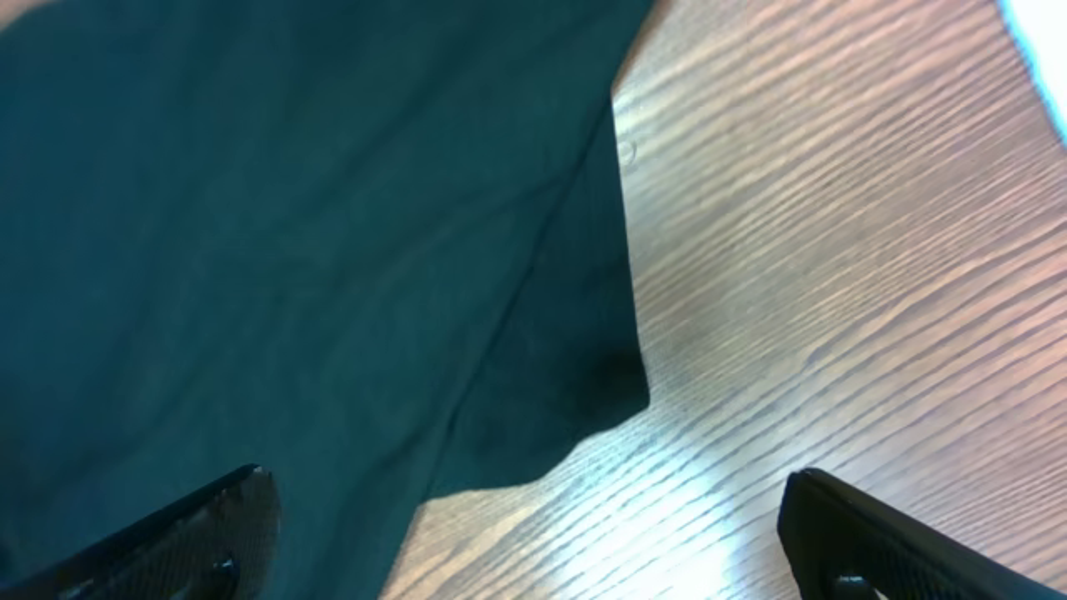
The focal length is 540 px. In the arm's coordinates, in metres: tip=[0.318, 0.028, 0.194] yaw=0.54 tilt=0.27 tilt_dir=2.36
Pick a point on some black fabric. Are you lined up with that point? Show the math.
Black fabric: pixel (317, 299)
Where the gripper would land: (556, 300)
Error right in the image ~ -0.136 m
Error up in the image ~ -0.001 m
Image right, in the arm's axes = (cos(yaw), sin(yaw)) = (cos(0.54), sin(0.54)) = (0.858, 0.514)
Image up, in the arm's axes = (-sin(yaw), cos(yaw)) = (-0.514, 0.858)
Move = error right * image right + error up * image up = -0.136 * (0.858, 0.514) + (-0.001) * (-0.514, 0.858) = (-0.116, -0.071) m
Target = tip + move = (0.318, 0.028) + (-0.116, -0.071) = (0.202, -0.043) m
Length of the move = sqrt((-0.116)**2 + (-0.071)**2) = 0.136 m
Lined up (within 0.02 m)? 0.136 >= 0.02, so no
